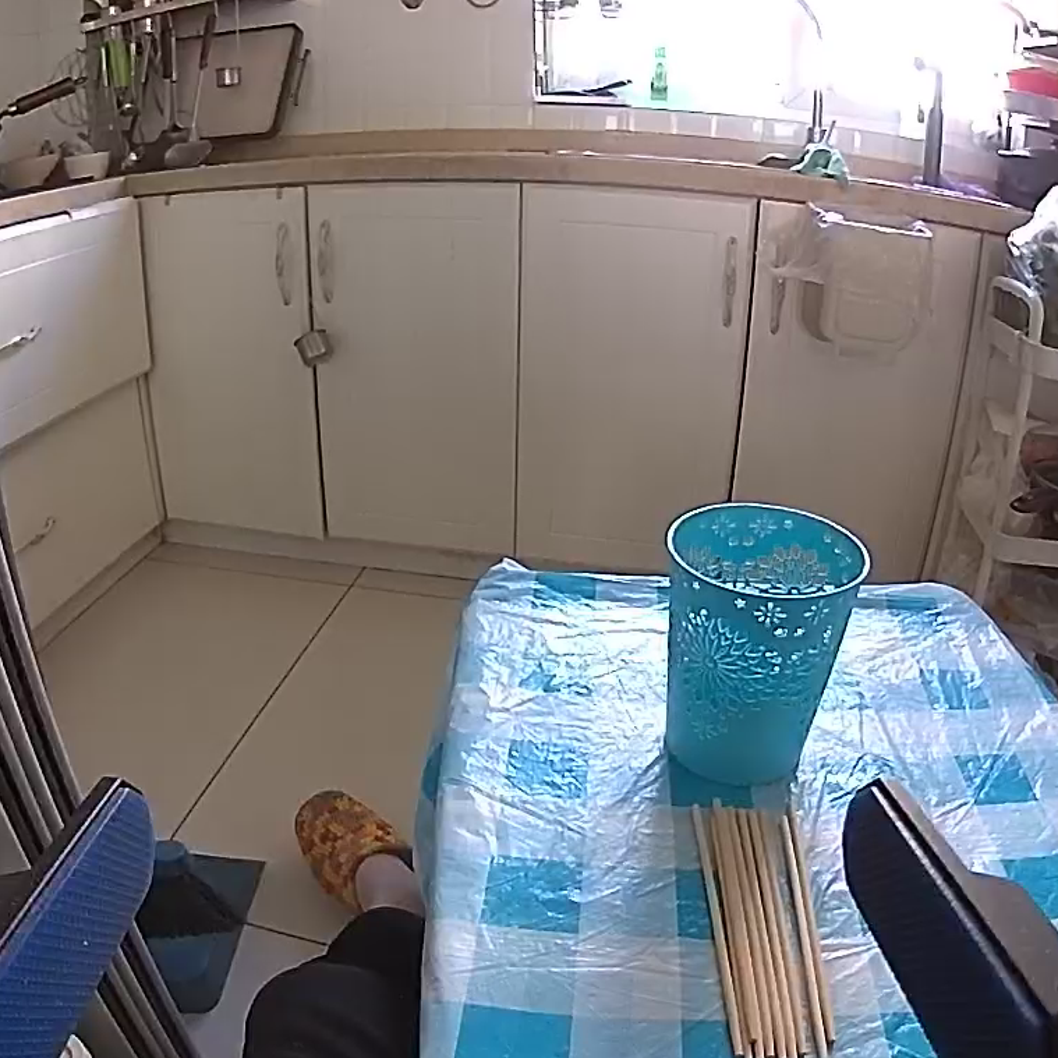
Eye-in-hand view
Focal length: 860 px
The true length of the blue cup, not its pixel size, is 19 centimetres.
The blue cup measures 11 centimetres across.
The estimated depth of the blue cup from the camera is 47 centimetres.
